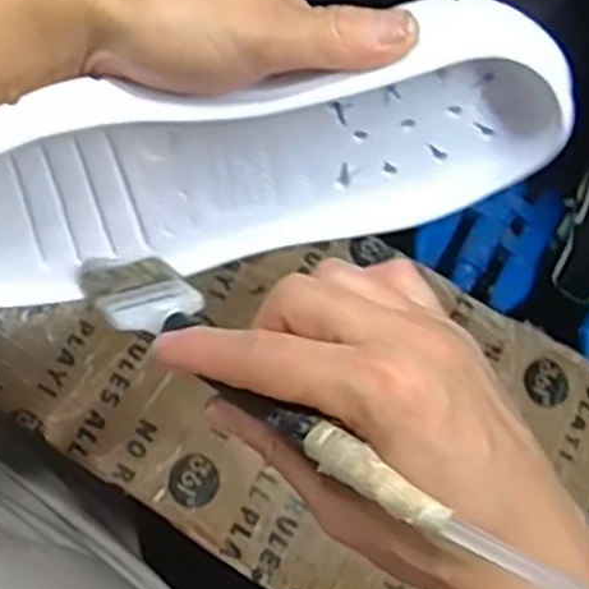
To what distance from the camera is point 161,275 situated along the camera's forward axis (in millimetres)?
358

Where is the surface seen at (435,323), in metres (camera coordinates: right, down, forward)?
(0.048, 0.010, 0.307)

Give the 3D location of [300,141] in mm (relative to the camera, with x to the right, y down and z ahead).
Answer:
(2, -64, 346)

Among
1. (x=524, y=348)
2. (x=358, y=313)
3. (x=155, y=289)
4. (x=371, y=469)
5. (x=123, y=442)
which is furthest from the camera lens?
(x=524, y=348)

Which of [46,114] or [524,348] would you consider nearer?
[46,114]

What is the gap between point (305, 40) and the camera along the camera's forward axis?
0.984 ft

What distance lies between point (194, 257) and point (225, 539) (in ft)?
0.82

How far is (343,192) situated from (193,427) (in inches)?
9.91

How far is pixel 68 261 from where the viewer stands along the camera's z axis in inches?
14.03

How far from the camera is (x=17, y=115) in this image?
303 mm

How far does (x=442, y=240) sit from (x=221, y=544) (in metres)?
0.29

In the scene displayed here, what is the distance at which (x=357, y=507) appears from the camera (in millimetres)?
285

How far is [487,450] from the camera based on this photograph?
0.900 feet

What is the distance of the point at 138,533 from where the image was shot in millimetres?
716

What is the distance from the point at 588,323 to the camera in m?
0.69

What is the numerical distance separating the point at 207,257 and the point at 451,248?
35.2 centimetres

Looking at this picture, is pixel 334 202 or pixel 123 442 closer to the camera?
pixel 334 202

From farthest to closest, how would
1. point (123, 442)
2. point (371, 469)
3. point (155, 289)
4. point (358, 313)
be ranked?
point (123, 442), point (155, 289), point (358, 313), point (371, 469)

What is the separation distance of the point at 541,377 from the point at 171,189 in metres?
0.37

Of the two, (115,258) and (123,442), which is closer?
(115,258)

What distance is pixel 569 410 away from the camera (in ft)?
2.05

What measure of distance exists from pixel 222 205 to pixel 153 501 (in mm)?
262

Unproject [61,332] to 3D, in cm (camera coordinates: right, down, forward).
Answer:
(-16.1, 2.7, 56.2)
